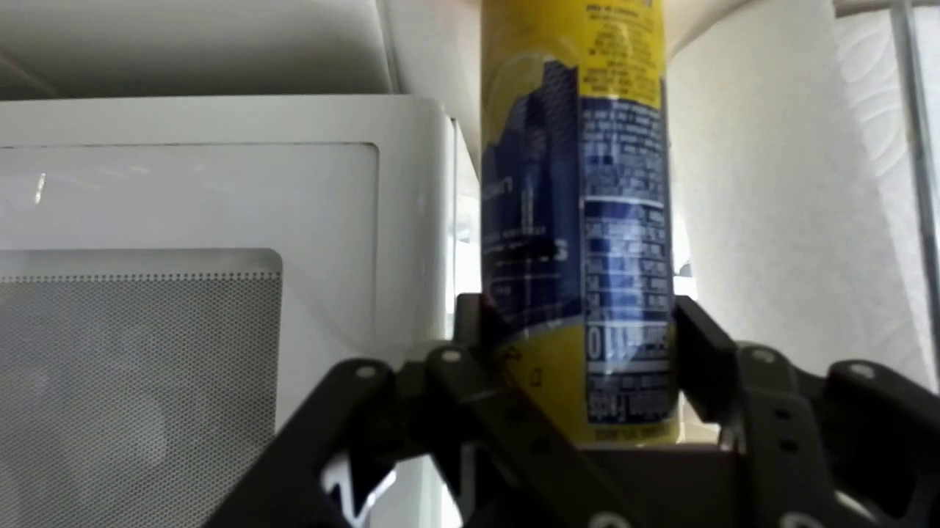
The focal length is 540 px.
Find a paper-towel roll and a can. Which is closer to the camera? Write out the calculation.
Paper-towel roll: at (778, 183), depth ≈ 16.7 cm
Can: at (573, 212), depth ≈ 13.7 cm
Compare the depths: 13.7 < 16.7
Closer to the camera: can
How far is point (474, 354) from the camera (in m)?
0.128
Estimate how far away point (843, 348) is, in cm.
15.0
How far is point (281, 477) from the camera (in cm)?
8.6
